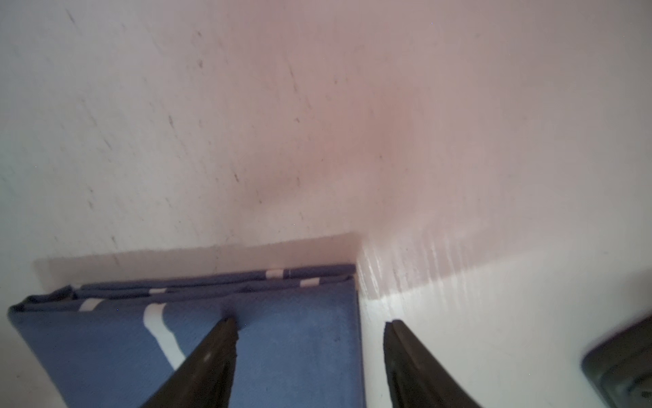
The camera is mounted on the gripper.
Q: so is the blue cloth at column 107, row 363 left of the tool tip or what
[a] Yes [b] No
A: a
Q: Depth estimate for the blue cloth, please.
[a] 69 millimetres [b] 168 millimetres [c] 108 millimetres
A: c
